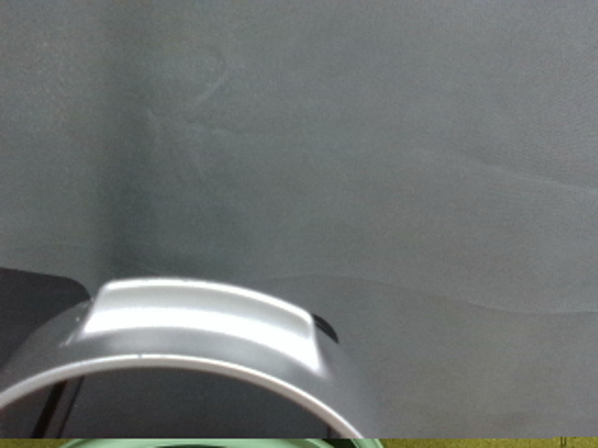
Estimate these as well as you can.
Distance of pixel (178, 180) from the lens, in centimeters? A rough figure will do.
42 centimeters
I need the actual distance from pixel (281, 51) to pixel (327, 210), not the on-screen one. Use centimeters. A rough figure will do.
13 centimeters
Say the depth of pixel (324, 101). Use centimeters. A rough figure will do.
40 centimeters
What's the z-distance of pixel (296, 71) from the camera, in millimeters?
385 millimeters
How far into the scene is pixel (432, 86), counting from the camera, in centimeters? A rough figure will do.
41 centimeters
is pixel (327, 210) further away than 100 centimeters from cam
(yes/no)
no
